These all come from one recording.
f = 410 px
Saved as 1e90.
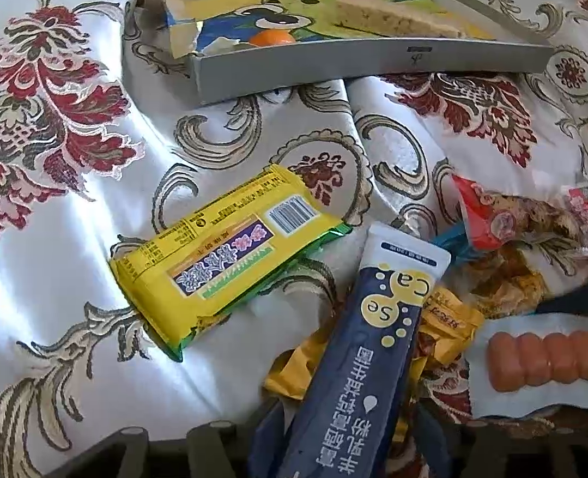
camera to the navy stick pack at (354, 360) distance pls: Roughly 150 millimetres.
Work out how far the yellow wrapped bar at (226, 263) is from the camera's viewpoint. About 181 millimetres from the camera.
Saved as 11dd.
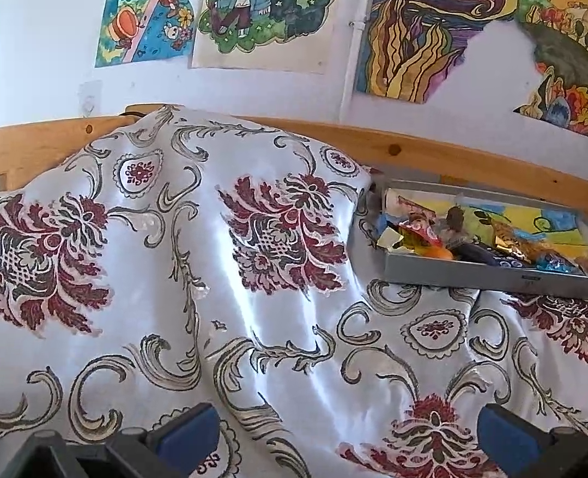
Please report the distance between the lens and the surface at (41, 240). Approximately 297 millimetres.
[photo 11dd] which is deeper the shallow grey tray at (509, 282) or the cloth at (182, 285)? The shallow grey tray sits farther back.
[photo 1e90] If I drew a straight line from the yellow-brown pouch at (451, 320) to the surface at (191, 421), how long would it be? roughly 132 millimetres
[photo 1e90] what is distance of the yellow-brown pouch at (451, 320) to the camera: 188 millimetres or so.
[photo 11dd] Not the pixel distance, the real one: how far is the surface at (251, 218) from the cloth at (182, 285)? Straight line: 122 millimetres.
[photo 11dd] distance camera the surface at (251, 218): I'd estimate 431 millimetres.
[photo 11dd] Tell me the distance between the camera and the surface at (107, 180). Around 405 millimetres.
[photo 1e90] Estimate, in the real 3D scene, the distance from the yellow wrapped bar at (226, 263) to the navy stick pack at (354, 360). Just about 73 millimetres.
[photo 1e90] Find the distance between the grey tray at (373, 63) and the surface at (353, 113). About 46 millimetres apart.
